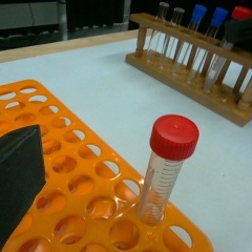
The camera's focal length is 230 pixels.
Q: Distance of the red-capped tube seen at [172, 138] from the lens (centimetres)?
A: 9.6 cm
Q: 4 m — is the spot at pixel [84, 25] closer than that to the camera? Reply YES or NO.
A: YES
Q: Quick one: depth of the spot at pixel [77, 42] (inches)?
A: 21.2 in
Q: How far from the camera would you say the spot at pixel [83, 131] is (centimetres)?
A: 19.9 cm
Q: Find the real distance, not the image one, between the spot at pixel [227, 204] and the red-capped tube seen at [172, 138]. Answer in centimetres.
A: 15.6 cm
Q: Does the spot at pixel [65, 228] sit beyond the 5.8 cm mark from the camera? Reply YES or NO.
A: YES
